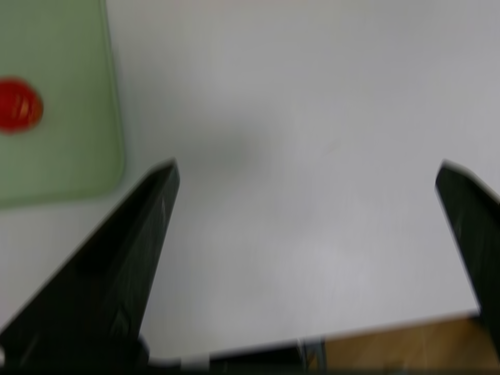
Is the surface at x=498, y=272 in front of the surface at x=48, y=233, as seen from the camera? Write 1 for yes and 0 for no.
1

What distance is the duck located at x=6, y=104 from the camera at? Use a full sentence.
In camera coordinates, the duck located at x=6, y=104 has a depth of 0.296 metres.

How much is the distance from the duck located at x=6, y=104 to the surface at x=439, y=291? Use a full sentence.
The direct distance between the duck located at x=6, y=104 and the surface at x=439, y=291 works out to 0.437 metres.

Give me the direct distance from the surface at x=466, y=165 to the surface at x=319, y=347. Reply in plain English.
Straight-line distance, the surface at x=466, y=165 to the surface at x=319, y=347: 0.283 metres.

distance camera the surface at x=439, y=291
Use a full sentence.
The surface at x=439, y=291 has a depth from the camera of 0.333 metres.

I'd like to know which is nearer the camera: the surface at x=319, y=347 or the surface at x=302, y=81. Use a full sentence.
Of the surface at x=302, y=81 and the surface at x=319, y=347, the one nearer the lens is the surface at x=302, y=81.

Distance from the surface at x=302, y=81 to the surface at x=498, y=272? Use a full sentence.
From the surface at x=498, y=272 to the surface at x=302, y=81 it is 0.287 metres.

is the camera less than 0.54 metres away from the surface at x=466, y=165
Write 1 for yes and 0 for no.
1

